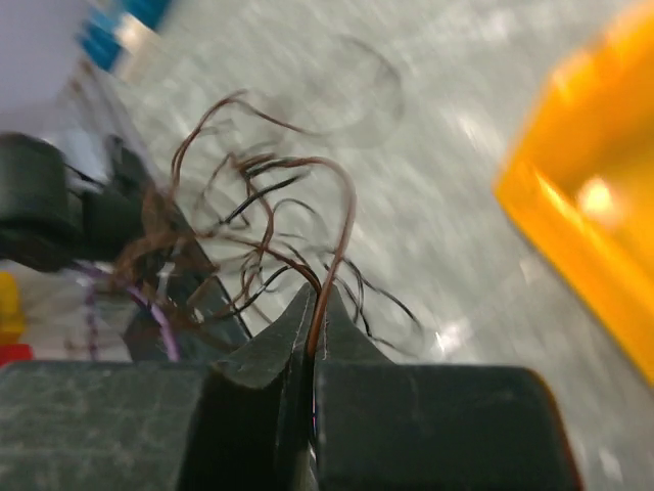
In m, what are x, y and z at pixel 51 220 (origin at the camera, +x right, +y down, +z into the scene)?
(-0.196, -0.016, 0.275)

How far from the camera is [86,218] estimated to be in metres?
0.318

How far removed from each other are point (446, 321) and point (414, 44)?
7.08 inches

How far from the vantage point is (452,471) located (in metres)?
0.029

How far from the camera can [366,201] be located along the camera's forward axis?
0.266 meters

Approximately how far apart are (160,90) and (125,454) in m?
0.461

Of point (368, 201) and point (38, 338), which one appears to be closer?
point (368, 201)

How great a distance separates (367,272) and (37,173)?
240 millimetres

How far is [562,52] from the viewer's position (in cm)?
21.4

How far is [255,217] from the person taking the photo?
0.318m

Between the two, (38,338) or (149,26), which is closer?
(149,26)

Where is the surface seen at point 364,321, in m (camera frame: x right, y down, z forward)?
(0.019, 0.049, 0.254)

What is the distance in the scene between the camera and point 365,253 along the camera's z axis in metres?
0.261

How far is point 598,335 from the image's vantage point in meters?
0.187

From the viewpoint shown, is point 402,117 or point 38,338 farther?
point 38,338

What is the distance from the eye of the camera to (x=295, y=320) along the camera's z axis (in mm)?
104

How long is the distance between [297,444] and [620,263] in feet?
0.478
